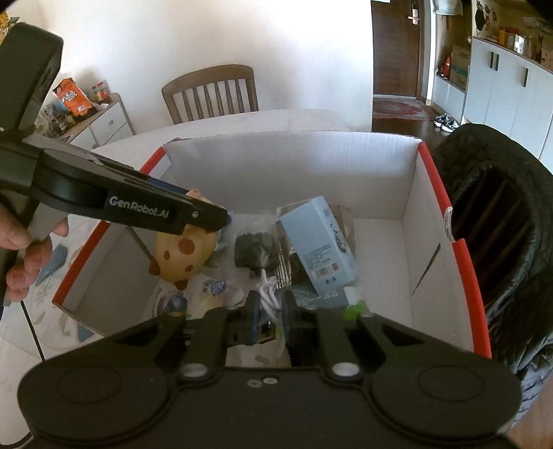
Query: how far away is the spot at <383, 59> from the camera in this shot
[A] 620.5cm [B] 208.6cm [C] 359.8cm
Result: B
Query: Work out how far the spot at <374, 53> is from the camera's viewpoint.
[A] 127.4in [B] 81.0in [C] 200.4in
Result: B
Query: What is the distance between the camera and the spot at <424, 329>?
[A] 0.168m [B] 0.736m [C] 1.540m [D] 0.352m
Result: A
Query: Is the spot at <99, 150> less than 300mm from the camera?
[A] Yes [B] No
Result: B
